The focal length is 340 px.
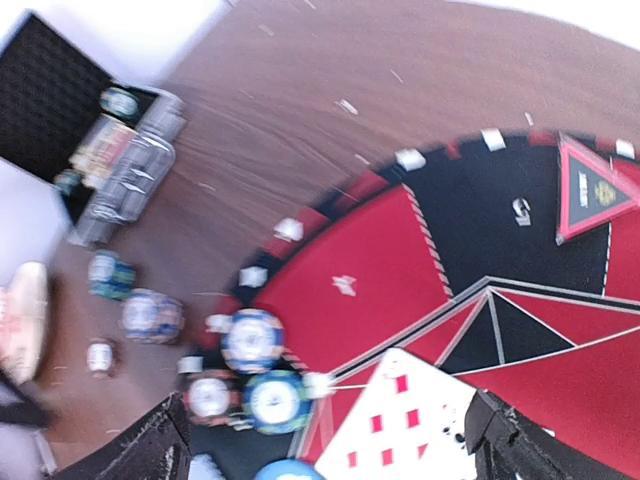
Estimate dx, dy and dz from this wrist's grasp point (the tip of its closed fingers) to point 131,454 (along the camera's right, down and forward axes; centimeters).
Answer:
(-4.6, -0.4, -3.3)

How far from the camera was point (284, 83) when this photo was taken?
0.303 meters

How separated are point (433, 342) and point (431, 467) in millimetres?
69

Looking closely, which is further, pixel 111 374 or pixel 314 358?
pixel 111 374

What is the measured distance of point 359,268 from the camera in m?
0.203

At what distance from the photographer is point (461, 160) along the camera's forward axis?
0.659 ft

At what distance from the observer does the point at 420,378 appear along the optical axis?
164 millimetres

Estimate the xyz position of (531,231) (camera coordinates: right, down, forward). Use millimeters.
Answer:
(117, -3, 168)

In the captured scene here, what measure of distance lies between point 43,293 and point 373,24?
52.0 cm

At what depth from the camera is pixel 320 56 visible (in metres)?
0.300

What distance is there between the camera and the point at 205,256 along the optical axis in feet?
0.854

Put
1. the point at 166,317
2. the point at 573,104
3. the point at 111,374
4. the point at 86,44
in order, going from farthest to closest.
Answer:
the point at 86,44 → the point at 111,374 → the point at 166,317 → the point at 573,104

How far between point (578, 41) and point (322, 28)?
0.255 m

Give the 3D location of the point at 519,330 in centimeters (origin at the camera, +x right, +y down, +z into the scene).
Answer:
(10.2, 4.9, 15.3)

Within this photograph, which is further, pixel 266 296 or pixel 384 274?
pixel 266 296

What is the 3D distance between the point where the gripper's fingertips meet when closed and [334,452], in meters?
0.100

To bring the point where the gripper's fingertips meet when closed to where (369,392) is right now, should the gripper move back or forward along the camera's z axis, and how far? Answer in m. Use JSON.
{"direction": "forward", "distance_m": 0.080}

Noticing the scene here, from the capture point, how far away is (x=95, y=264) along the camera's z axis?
289mm

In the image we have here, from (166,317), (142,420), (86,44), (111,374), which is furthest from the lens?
(86,44)

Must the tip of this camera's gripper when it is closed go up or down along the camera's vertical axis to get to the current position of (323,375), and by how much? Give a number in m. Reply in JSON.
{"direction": "down", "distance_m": 0.026}

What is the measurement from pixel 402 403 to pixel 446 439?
0.031m

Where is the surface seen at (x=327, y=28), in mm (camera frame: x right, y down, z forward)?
(3, -222, 316)

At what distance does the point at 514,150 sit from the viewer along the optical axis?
18.8cm

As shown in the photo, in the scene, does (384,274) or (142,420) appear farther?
(384,274)

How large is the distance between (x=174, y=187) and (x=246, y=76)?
0.143 m

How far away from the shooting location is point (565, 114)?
0.183 meters

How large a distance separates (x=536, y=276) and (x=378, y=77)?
0.196 meters
